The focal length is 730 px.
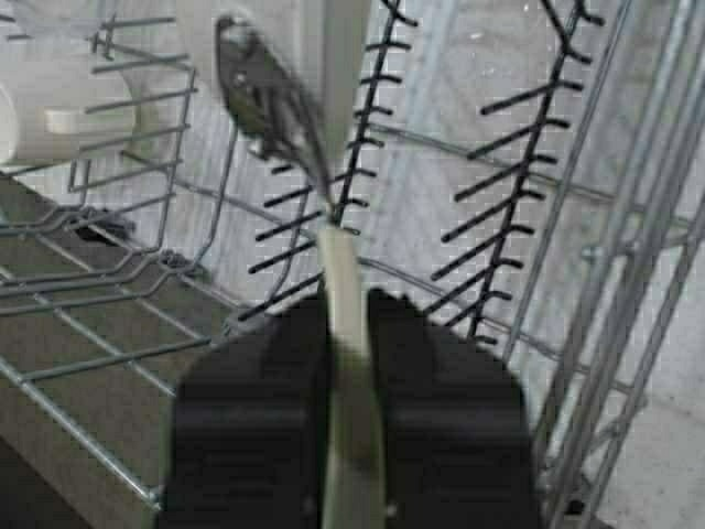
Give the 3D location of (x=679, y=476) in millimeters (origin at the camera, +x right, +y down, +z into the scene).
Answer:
(149, 87, 335)

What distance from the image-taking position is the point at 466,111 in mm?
387

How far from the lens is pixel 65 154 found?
491mm

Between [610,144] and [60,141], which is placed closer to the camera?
[610,144]

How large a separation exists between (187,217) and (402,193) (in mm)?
183

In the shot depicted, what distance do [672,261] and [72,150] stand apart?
378 millimetres

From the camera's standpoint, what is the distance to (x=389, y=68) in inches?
16.24

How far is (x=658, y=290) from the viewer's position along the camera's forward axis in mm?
327

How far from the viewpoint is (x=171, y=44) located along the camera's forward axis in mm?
518

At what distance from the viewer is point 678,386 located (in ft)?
1.08

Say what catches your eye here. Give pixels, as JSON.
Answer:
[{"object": "metal spoon", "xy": [266, 99]}, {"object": "dish rack", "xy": [133, 287]}]

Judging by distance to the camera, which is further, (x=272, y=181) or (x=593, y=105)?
(x=272, y=181)

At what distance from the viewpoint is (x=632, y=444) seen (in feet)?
1.13

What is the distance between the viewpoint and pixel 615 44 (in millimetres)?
318

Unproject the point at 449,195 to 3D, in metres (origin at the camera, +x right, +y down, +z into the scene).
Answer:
(0.052, -0.049, 0.396)

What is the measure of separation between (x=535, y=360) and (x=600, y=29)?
160 mm

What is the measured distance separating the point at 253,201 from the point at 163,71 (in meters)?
0.13
